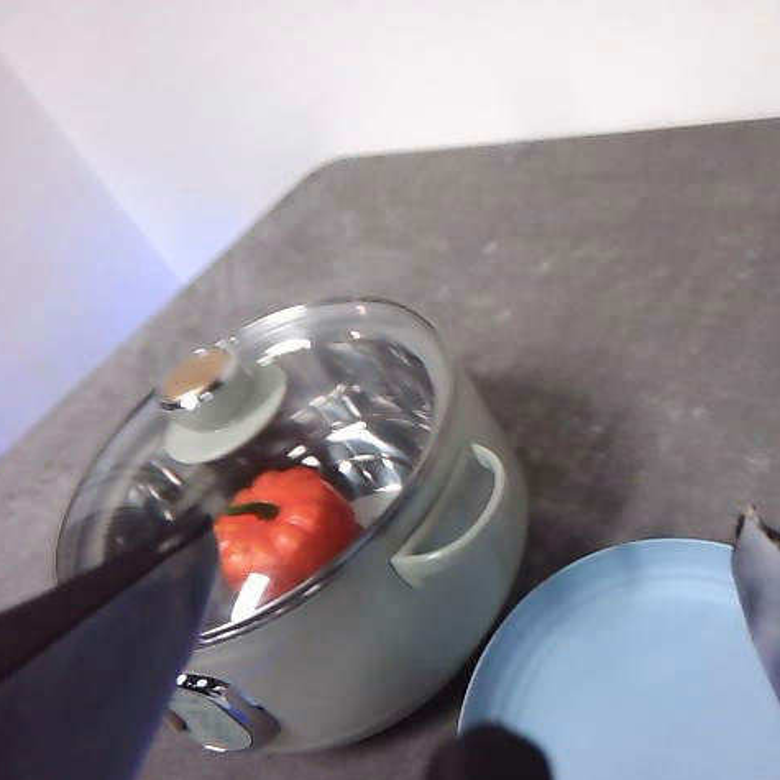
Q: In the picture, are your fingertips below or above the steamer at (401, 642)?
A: above
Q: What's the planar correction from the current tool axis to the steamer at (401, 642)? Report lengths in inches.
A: left: 1.4 in / down: 6.6 in
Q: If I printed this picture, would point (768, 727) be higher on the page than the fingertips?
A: no
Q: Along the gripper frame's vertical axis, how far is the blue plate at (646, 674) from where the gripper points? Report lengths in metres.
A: down: 0.194 m
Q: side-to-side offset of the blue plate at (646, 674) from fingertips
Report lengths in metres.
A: right: 0.085 m
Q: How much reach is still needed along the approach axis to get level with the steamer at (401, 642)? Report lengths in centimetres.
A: 17.2 cm
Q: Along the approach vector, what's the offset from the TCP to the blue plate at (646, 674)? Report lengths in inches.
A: 7.1 in
